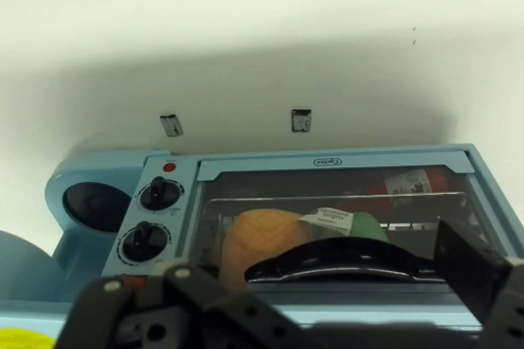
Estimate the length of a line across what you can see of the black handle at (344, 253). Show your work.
Physical size ≈ 2.5 cm
Endpoints: (344, 236), (344, 275)
Size in the image = 275 - 236 = 39 px
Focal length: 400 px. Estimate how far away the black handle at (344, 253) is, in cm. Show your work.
Distance = focal length · physical size / size in the image = 400 · 2.5 / 39 = 25.6 cm
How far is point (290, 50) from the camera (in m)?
0.357
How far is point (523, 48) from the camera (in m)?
0.343
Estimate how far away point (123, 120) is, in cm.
42.3
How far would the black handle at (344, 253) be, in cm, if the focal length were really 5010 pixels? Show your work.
Distance = focal length · physical size / size in the image = 5010 · 2.5 / 39 = 321.2 cm
